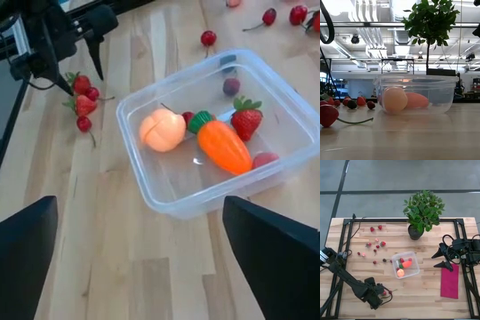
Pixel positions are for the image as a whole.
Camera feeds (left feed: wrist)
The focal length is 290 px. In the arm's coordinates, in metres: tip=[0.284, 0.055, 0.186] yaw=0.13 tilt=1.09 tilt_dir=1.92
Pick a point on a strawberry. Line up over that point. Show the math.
Strawberry: at (246, 119)
Going straight down, the gripper lands at: (221, 313)
Gap right in the picture ≈ 0.071 m
Gap up in the picture ≈ 0.180 m
Picture right, in the arm's axes = (cos(yaw), sin(yaw)) = (cos(0.13), sin(0.13)) = (0.992, 0.130)
Picture up, in the arm's axes = (-sin(yaw), cos(yaw)) = (-0.130, 0.992)
Move = gap right × picture right + gap up × picture up = 0.071 × (0.992, 0.130) + 0.180 × (-0.130, 0.992) = (0.047, 0.188) m
Target = tip + move = (0.284, 0.055) + (0.047, 0.188) = (0.331, 0.243) m
Distance to move = √(0.047² + 0.188²) = 0.194 m
Already lined up (within 0.02 m)? 0.194 ≥ 0.02, so no
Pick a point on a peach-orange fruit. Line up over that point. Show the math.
Peach-orange fruit: at (163, 129)
Going straight down, the gripper lands at: (221, 313)
Gap right in the picture ≈ -0.019 m
Gap up in the picture ≈ 0.185 m
Picture right, in the arm's axes = (cos(yaw), sin(yaw)) = (cos(0.13), sin(0.13)) = (0.992, 0.130)
Picture up, in the arm's axes = (-sin(yaw), cos(yaw)) = (-0.130, 0.992)
Move = gap right × picture right + gap up × picture up = -0.019 × (0.992, 0.130) + 0.185 × (-0.130, 0.992) = (-0.043, 0.181) m
Target = tip + move = (0.284, 0.055) + (-0.043, 0.181) = (0.241, 0.236) m
Distance to move = √((-0.043)² + 0.181²) = 0.186 m
Already lined up (within 0.02 m)? 0.186 ≥ 0.02, so no
